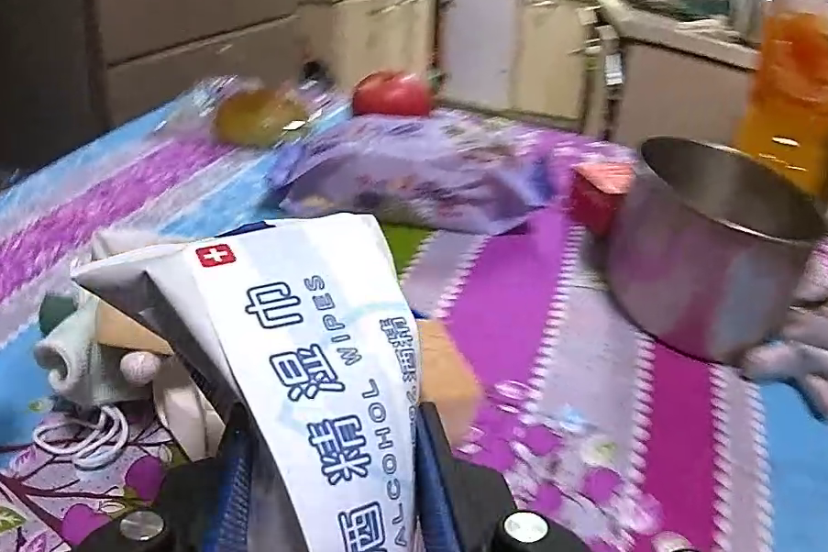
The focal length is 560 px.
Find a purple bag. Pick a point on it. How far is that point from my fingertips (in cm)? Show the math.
Where the fingertips would meet: at (340, 430), depth ≈ 12.9 cm
Purple bag: at (445, 169), depth ≈ 36.2 cm
Ahead = object depth - fingertip depth = 36.2 - 12.9 = 23.3 cm
Right of the fingertips ≈ 7.1 cm
Down from the fingertips ≈ -10.7 cm
Straight-line distance = √(ahead² + right² + down²) = √(23.3² + 7.1² + (-10.7)²) = 26.6 cm
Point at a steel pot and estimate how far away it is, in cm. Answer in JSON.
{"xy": [710, 248], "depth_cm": 24.1}
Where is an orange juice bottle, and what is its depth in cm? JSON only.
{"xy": [801, 94], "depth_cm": 29.9}
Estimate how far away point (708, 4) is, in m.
1.419
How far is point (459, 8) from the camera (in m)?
2.621
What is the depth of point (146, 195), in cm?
43.6
